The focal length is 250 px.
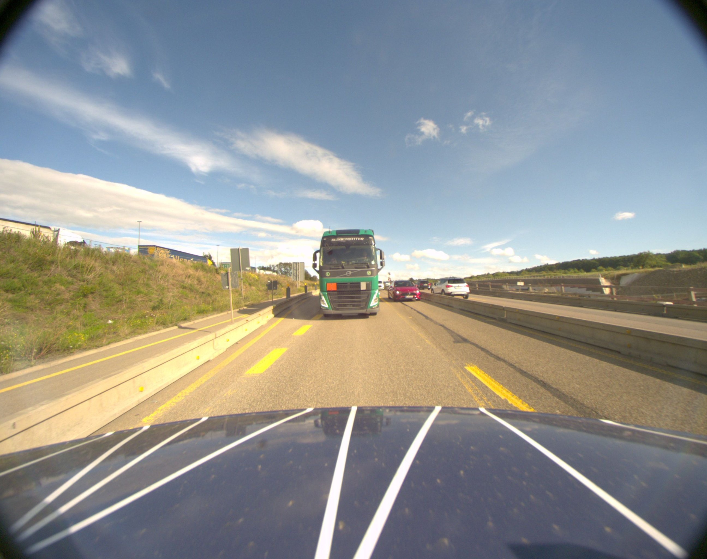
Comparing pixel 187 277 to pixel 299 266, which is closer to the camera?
pixel 187 277

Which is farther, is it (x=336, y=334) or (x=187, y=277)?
(x=187, y=277)

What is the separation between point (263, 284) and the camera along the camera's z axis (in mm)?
35484

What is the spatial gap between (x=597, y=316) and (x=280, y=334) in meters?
12.3

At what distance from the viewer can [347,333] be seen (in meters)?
7.82

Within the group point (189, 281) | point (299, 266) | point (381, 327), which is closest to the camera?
point (381, 327)

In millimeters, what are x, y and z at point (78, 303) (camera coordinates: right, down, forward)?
(-11038, 869, 9930)

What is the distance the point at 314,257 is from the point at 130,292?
35.9ft

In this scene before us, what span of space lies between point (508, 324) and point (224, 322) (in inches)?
429

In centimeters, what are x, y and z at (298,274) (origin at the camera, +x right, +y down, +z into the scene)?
(-920, -122, 4023)

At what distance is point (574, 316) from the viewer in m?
9.97

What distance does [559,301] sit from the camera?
15247 mm

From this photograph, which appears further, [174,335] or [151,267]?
[151,267]

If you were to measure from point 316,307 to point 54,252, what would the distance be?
12810 millimetres

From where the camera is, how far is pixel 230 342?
20.4ft

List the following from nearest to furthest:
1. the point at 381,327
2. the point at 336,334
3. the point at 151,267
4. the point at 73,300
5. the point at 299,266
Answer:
the point at 336,334
the point at 381,327
the point at 73,300
the point at 151,267
the point at 299,266

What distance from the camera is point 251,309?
1542 cm

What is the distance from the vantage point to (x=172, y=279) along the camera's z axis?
18042 mm

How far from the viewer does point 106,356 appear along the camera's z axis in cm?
596

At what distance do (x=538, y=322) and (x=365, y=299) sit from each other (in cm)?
574

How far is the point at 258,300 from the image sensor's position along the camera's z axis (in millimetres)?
18418

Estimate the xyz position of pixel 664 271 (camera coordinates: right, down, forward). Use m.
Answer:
(70.37, -2.50, 56.43)

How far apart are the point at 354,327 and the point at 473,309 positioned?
17.5 ft
